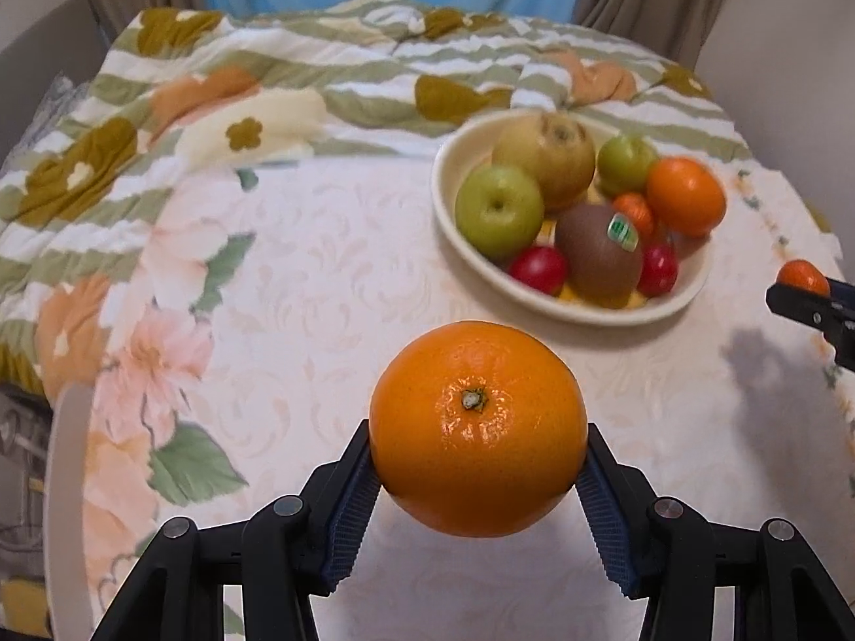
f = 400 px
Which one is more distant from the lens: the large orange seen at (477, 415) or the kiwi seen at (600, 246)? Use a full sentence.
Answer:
Of the large orange seen at (477, 415) and the kiwi seen at (600, 246), the more remote from the camera is the kiwi.
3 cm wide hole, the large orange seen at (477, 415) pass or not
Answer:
Nope
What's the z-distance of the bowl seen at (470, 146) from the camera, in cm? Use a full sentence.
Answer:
The bowl seen at (470, 146) has a depth from the camera of 28 cm.
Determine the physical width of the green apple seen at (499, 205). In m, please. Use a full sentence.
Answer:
The green apple seen at (499, 205) measures 0.05 m across.
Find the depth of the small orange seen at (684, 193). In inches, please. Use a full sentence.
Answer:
The camera is separated from the small orange seen at (684, 193) by 9 in.
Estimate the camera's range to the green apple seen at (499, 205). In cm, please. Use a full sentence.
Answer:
The green apple seen at (499, 205) has a depth from the camera of 21 cm.
